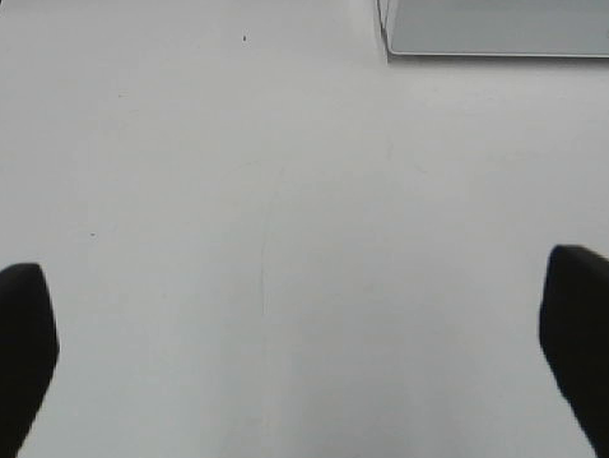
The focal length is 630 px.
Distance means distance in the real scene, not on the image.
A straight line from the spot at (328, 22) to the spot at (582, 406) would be 52.3 centimeters long.
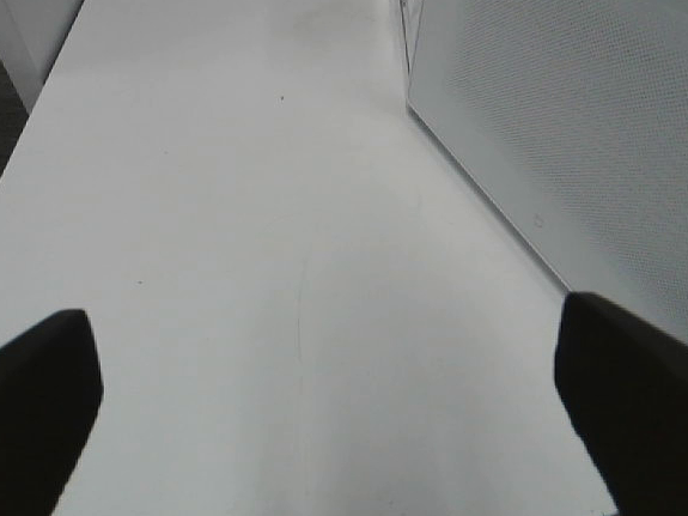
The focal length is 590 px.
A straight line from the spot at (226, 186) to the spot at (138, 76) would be 17.9 centimeters long.
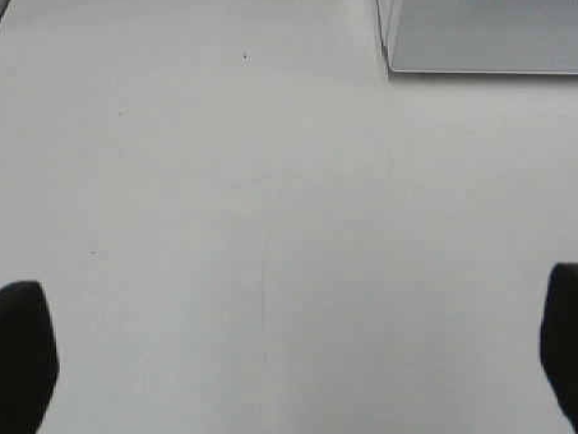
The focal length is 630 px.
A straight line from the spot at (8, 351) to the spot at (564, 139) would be 50.3 centimeters long.
